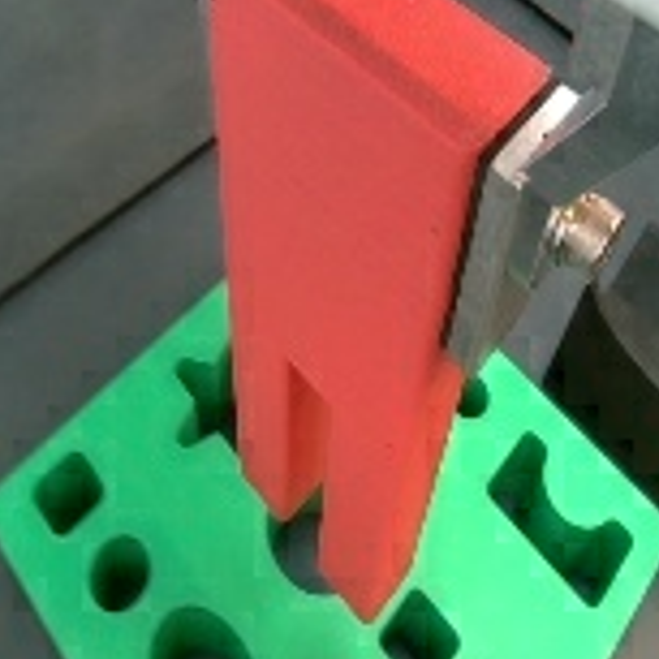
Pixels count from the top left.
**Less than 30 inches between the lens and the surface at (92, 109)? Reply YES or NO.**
YES.

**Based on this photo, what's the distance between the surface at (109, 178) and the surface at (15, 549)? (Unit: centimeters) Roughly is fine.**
That's roughly 21 centimeters.

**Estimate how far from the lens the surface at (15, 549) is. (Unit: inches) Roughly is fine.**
The depth is 11 inches.

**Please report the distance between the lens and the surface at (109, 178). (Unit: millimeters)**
Close to 431 millimeters.

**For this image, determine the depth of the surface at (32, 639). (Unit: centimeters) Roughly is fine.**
Roughly 31 centimeters from the viewpoint.

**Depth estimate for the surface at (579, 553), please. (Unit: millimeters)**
330 millimeters.

